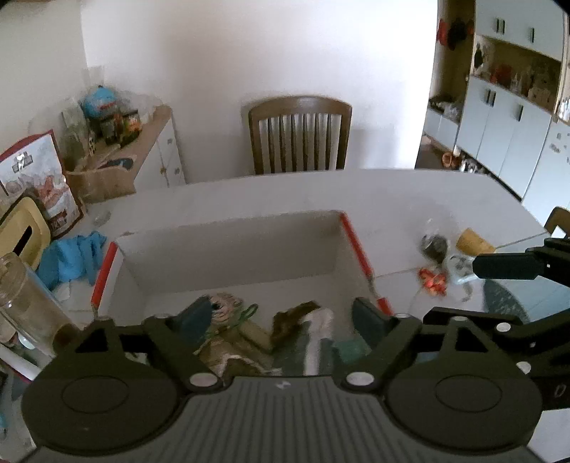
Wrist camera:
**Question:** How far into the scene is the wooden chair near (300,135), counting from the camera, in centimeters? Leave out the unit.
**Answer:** 109.8

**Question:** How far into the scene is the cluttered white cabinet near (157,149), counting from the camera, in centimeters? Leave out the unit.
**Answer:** 75.1

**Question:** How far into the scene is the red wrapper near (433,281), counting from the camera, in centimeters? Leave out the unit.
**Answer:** 32.8

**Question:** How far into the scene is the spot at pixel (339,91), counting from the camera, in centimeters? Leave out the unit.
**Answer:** 104.7

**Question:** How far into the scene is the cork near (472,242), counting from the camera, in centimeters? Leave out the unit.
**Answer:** 36.0

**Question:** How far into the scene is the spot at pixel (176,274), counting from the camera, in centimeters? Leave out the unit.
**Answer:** 31.6

